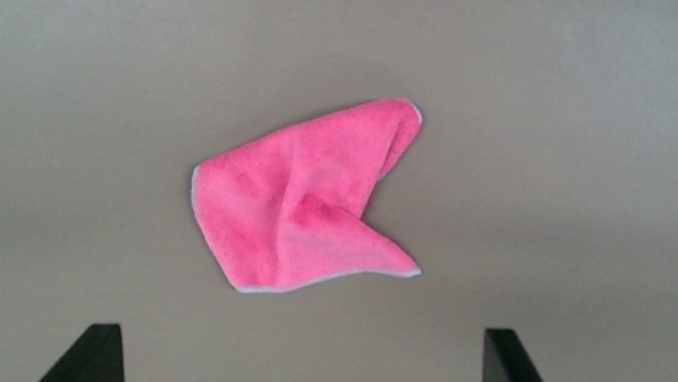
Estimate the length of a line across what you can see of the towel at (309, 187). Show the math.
Real span ≈ 15.2 cm
Edge pixels: (301, 123), (321, 280)
Span in the image = √((321 − 301)² + (280 − 123)²) = 158 px
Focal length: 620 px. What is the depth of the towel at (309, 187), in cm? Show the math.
Depth = focal length × real span ÷ span in the image = 620 × 15.2 ÷ 158 = 59.6 cm
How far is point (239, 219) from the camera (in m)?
0.572
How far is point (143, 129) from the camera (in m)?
0.565
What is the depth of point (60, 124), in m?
0.561
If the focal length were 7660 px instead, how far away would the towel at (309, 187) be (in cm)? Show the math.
Depth = focal length × real span ÷ span in the image = 7660 × 15.2 ÷ 158 = 736.9 cm
